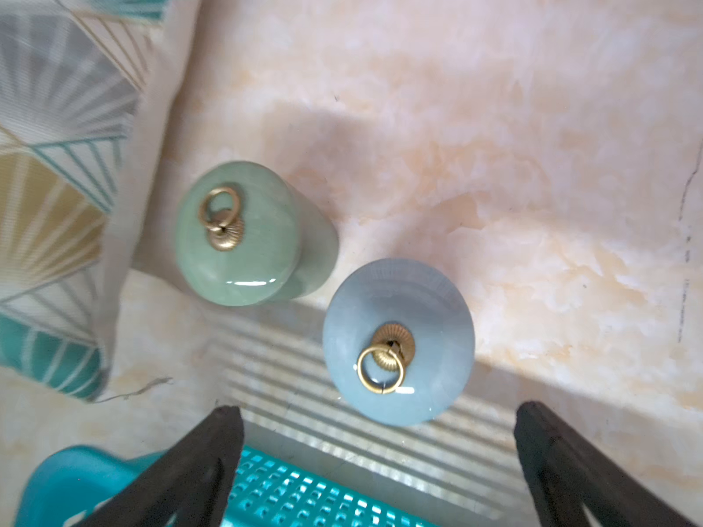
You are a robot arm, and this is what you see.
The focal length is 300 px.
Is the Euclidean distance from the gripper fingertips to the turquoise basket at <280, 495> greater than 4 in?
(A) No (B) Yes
(B)
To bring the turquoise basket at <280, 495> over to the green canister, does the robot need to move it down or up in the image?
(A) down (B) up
(B)
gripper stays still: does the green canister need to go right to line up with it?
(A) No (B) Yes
(B)
